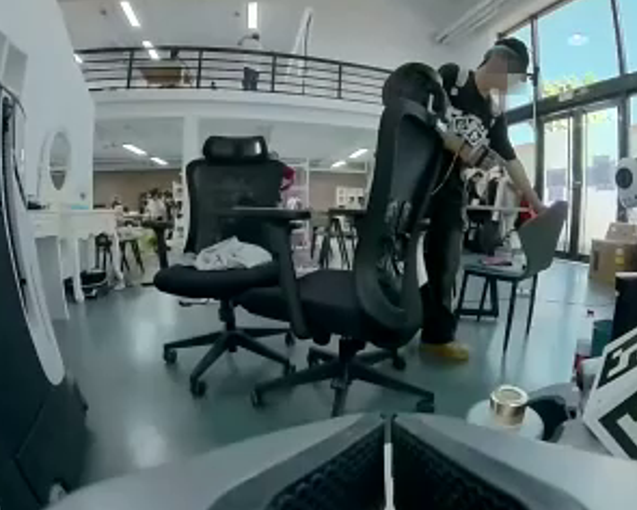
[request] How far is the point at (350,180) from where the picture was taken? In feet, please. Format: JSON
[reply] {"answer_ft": 22.0}
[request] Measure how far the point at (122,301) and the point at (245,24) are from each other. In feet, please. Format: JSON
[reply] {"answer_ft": 17.9}
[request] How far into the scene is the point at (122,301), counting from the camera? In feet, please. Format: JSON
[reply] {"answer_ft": 8.5}
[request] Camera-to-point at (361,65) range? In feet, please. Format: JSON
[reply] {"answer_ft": 18.3}
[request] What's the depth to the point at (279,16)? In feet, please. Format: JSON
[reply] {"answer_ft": 17.7}
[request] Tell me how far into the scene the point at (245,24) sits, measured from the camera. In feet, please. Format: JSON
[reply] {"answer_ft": 17.9}
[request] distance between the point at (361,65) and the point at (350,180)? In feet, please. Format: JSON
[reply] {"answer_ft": 7.5}
